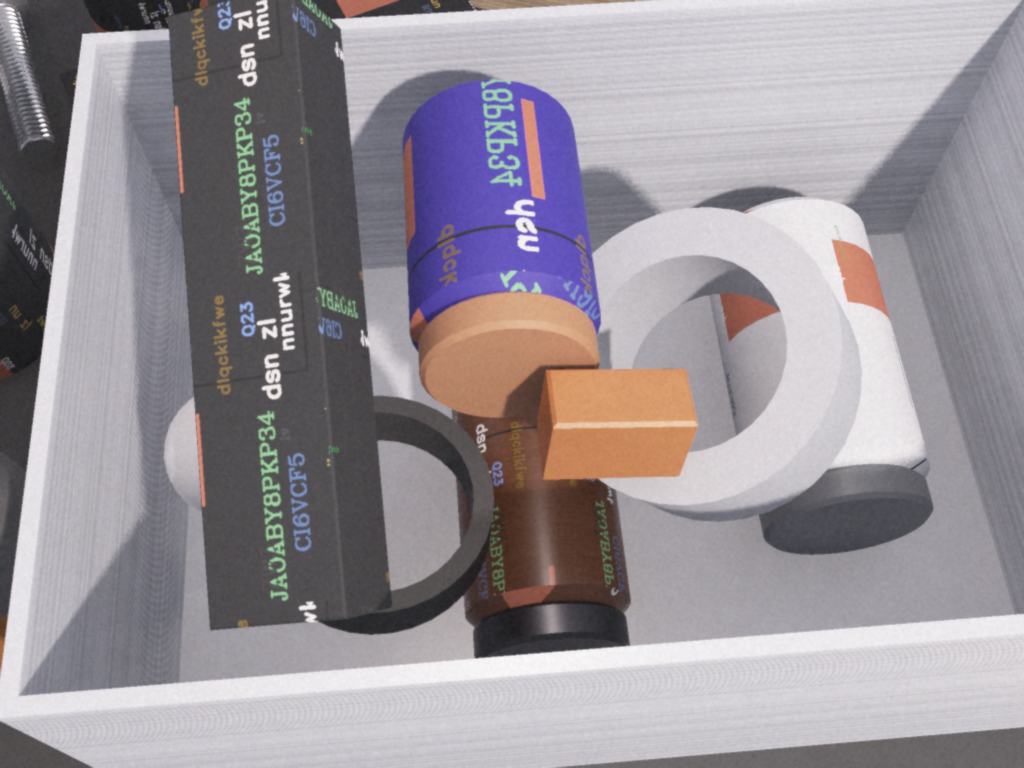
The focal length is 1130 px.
- measured depth of the jar @ (496, 247) (mm): 383
- the bolt @ (23, 86) depth (from camera) (mm): 615
- depth order the box @ (277, 317) vs the spot at pixel (630, 561) - farther: spot at pixel (630, 561)
- the spot at pixel (717, 702) z-depth (mm): 380
